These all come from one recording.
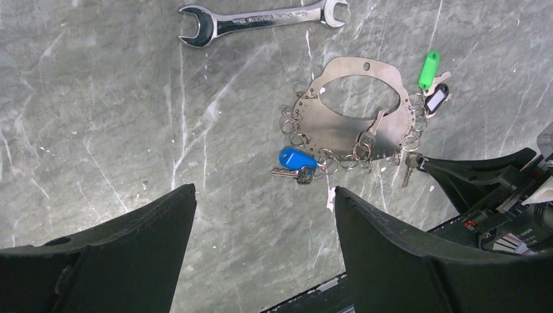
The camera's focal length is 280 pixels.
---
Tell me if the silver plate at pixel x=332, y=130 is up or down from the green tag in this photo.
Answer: Down
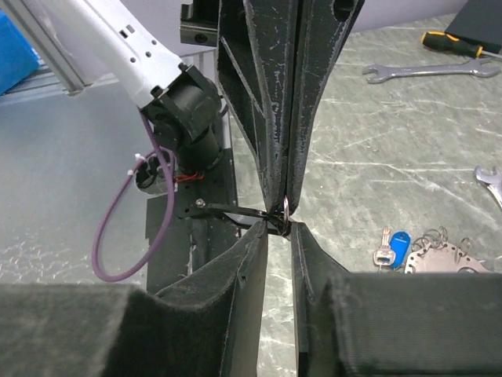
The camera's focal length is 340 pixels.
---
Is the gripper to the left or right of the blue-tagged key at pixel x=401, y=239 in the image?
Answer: Left
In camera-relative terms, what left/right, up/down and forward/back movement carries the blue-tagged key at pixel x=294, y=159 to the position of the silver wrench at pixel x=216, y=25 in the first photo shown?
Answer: Left 7.4 centimetres / up 12.0 centimetres / back 6.2 centimetres
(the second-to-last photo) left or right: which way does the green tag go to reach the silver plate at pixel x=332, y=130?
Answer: Left
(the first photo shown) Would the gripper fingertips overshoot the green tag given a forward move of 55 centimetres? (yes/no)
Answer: Yes
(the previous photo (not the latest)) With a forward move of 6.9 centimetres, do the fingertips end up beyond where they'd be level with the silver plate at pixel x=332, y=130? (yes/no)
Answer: No
